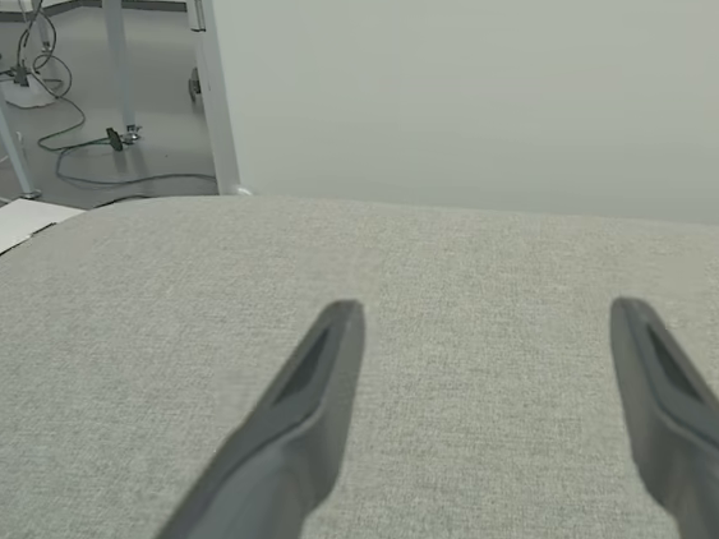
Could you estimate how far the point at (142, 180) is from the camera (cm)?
141.2 cm from the camera.
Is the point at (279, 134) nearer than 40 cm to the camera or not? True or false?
False
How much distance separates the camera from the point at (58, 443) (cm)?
Estimated at 27.8 cm.
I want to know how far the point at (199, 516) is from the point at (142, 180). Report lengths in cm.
Looks like 142.7 cm.
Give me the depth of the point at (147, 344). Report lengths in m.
The camera is 0.331 m from the point at (147, 344).
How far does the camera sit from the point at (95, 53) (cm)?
That's 230.9 cm.
